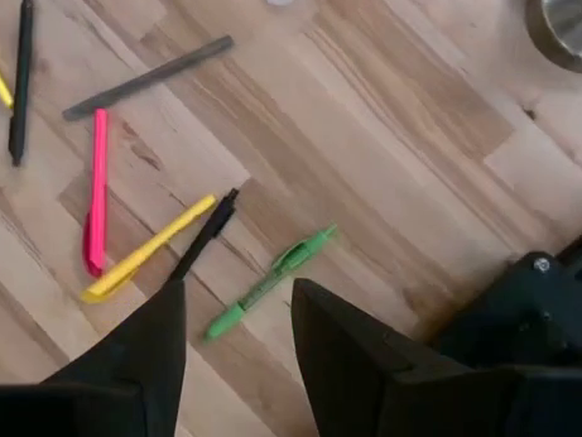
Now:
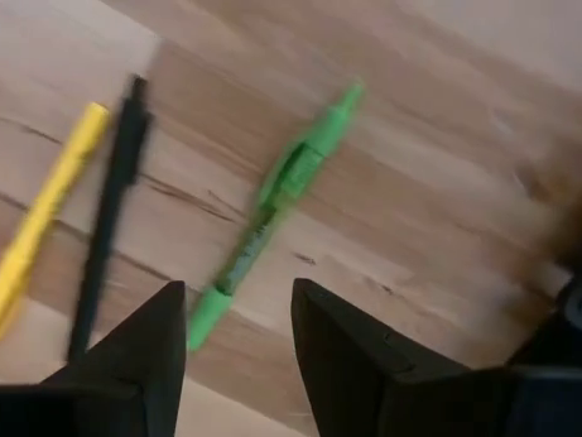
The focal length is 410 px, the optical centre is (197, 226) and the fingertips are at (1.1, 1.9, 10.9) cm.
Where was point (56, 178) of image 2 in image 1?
[176, 223]
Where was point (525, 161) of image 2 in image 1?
[407, 287]
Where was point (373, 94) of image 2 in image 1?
[341, 232]
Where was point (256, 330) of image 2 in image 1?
[249, 338]
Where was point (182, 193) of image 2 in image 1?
[236, 251]
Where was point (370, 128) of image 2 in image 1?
[336, 247]
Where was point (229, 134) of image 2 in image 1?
[268, 229]
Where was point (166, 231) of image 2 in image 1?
[221, 267]
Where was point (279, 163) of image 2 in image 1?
[288, 250]
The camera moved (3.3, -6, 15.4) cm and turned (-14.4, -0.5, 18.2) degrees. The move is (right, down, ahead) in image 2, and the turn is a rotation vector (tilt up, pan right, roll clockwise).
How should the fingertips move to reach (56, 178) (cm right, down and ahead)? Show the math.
Match in image 1: (176, 223)
Lens distortion: small
Without the rotation = (176, 223) rotated by (14.4, 0.5, -18.2) degrees = (162, 126)
Disparity in x = 162 - 56 = 106 px
Pixels from centre = 162 - 197 = -35 px
Depth = (focal length * move right - pixels from centre * move ahead) / disparity = (410 * 3.3 - (-35) * 15.4) / 106 = (1353 - (-539)) / 106 = 1892 / 106 = 17.8 cm
Right of the camera = (x - centre x) * depth / focal length = (56 - 197) * 17.8 / 410 = -6.1 cm
Down from the camera = (y - centre y) * depth / focal length = (178 - 226) * 17.8 / 410 = -2.1 cm
From the fingertips = (right, down, depth) - fingertips = (-6.1, -2.1, 17.8) - (1.1, 1.9, 10.9) = (-7.2, -4.0, 6.9) cm
Between the fingers? no
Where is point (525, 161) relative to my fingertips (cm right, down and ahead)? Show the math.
Match in image 1: (407, 287)
Lens distortion: small
Without the rotation = (407, 287) rotated by (14.4, 0.5, -18.2) degrees = (407, 114)
Disparity in x = 407 - 525 = -118 px
Pixels from centre = 407 - 197 = 210 px
Depth = (focal length * move right - pixels from centre * move ahead) / disparity = (410 * 3.3 - 210 * 15.4) / (-118) = (1353 - 3234) / (-118) = -1881 / (-118) = 15.9 cm
Right of the camera ~ 12.9 cm
Down from the camera ~ -2.6 cm
From the fingertips = (right, down, depth) - fingertips = (12.9, -2.6, 15.9) - (1.1, 1.9, 10.9) = (11.8, -4.5, 5.0) cm
Between the fingers? no
